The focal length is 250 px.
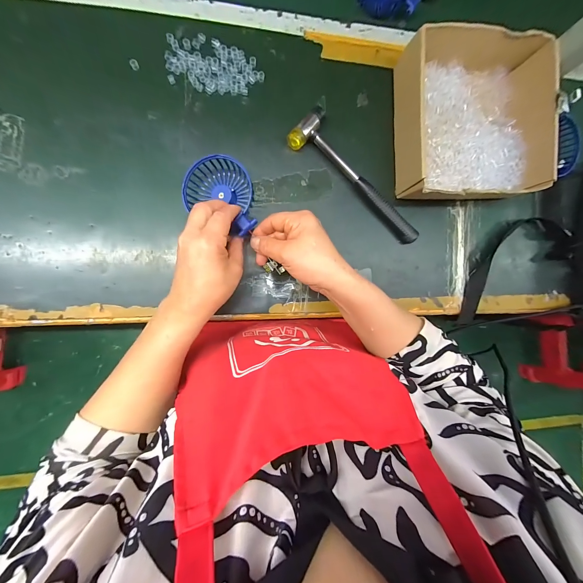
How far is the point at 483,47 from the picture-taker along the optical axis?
0.344 metres

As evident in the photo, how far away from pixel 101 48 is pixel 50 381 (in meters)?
1.134

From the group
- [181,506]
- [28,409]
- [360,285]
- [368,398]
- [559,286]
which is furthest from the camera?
[28,409]

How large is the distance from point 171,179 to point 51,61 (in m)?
0.196

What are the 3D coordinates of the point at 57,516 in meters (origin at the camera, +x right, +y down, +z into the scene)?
(-0.170, 0.164, 0.183)

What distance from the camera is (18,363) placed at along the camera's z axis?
878mm

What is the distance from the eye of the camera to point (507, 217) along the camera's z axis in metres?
0.411

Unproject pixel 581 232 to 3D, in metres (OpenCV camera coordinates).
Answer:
(0.462, -0.094, 0.400)

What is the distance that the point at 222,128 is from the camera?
0.346 m

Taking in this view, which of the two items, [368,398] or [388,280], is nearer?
[368,398]

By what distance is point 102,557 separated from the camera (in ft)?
0.523

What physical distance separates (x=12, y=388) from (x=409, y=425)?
127.4 centimetres

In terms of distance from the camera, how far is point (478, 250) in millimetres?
410

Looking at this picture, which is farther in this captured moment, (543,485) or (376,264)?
(376,264)

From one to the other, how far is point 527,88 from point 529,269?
0.273 meters

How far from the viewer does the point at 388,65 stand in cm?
36.9

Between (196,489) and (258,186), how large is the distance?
341 millimetres

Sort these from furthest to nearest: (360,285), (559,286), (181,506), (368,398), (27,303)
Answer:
(559,286) > (27,303) > (360,285) > (368,398) > (181,506)

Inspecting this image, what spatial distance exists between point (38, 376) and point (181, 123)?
112.1 centimetres

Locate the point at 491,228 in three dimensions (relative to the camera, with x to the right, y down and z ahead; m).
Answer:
(0.326, -0.103, 0.409)

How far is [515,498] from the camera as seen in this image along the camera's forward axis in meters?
0.183

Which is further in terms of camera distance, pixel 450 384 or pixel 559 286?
pixel 559 286

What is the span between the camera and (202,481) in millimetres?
184
